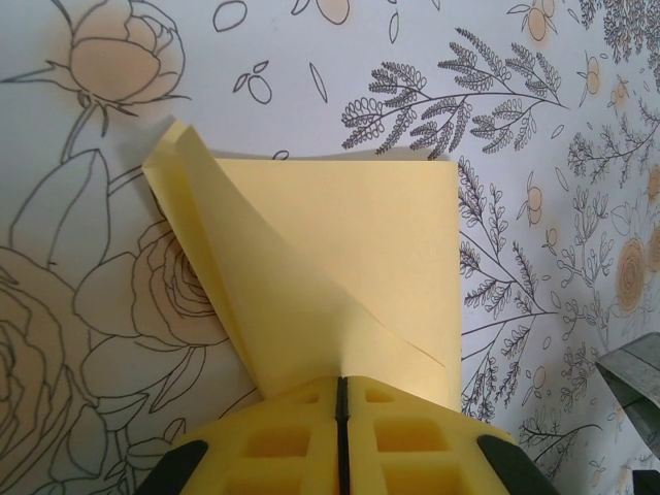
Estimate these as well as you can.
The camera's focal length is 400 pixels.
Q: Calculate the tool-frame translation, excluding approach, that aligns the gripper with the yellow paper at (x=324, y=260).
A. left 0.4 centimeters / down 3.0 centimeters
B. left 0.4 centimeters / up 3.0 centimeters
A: B. left 0.4 centimeters / up 3.0 centimeters
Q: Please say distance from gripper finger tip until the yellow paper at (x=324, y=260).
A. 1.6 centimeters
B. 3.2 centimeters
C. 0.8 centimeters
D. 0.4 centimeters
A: B. 3.2 centimeters
